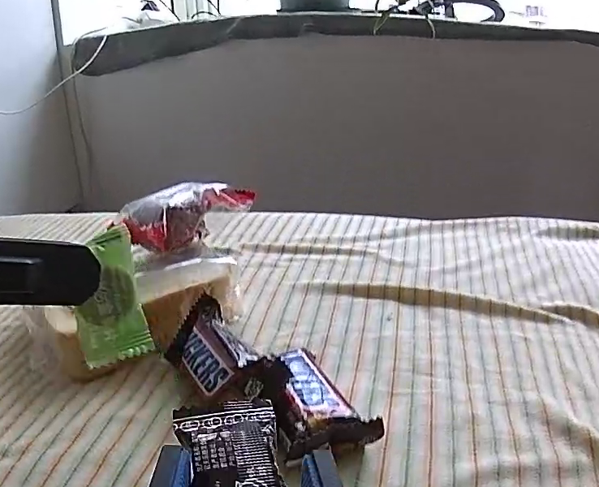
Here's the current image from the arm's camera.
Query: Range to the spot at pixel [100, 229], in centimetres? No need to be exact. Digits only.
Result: 41
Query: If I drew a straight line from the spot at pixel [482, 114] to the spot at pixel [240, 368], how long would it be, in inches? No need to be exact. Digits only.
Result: 27
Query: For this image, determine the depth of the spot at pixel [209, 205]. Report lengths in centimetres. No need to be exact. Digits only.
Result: 28
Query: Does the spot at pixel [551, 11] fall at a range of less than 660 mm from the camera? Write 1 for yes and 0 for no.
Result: 0
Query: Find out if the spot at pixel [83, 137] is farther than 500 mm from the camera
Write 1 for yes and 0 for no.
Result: 1
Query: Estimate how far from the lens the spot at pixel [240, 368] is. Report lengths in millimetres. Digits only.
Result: 192
